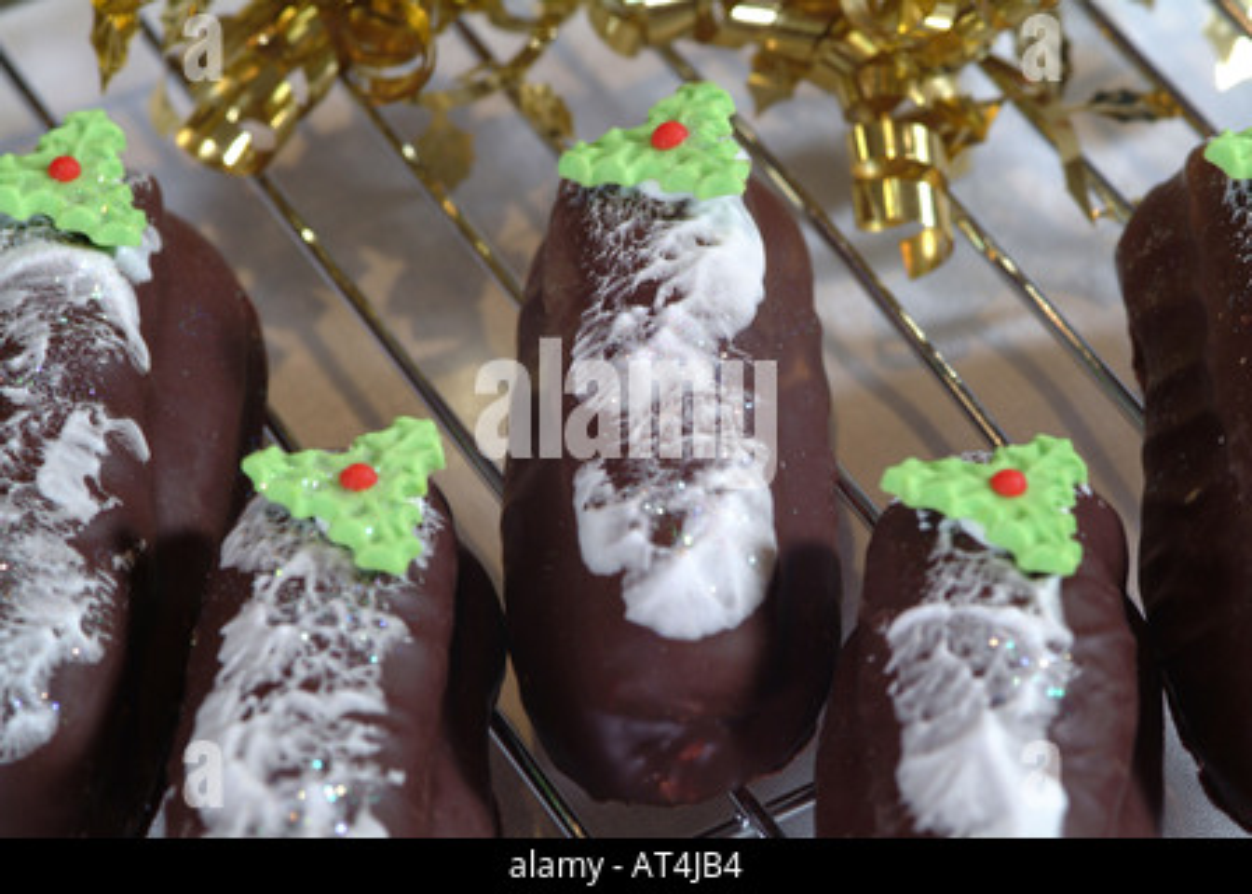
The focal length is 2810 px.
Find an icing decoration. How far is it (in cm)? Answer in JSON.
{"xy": [361, 507], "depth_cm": 33.1}
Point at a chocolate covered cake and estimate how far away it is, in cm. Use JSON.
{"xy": [672, 470], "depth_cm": 33.7}
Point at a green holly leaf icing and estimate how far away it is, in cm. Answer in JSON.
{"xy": [999, 512], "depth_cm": 32.5}
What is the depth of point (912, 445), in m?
0.403
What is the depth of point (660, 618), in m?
0.331
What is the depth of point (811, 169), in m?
0.438
